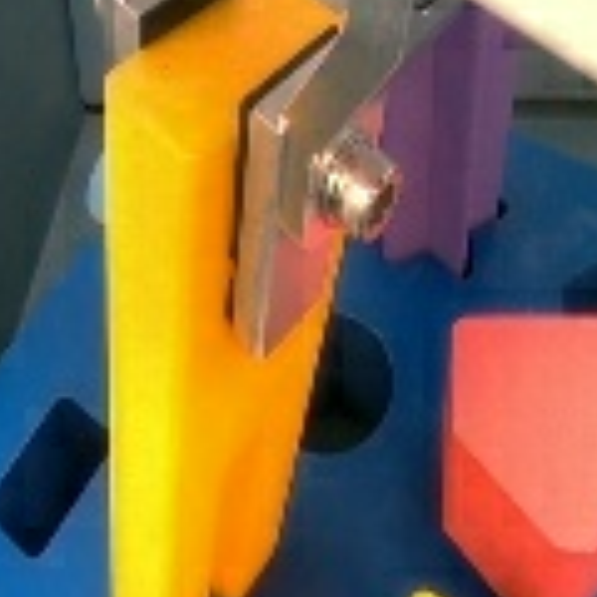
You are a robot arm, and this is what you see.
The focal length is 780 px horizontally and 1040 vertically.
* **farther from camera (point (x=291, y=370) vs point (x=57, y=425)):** point (x=57, y=425)
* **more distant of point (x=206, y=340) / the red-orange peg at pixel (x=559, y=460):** red-orange peg at pixel (x=559, y=460)
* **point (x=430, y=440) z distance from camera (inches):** 10.0
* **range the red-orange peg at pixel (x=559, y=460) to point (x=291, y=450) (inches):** 2.6
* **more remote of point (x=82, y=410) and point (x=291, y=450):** point (x=82, y=410)
